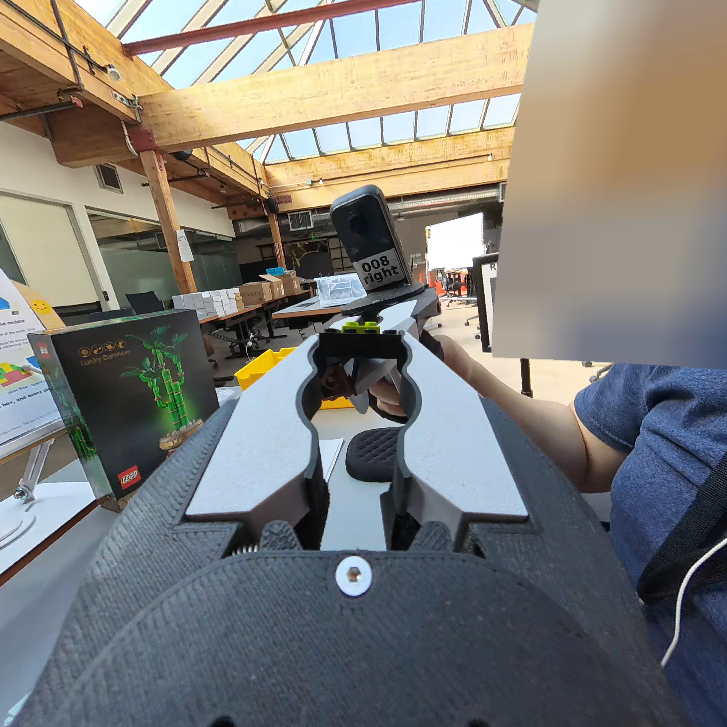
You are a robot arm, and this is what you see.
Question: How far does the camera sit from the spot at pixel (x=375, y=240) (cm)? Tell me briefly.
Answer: From where the picture was taken, the spot at pixel (x=375, y=240) is about 24.9 centimeters away.

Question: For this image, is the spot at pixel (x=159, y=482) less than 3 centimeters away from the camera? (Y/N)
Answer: N

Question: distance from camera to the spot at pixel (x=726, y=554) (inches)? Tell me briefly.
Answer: In this image, the depth of the spot at pixel (x=726, y=554) is roughly 7.0 inches.

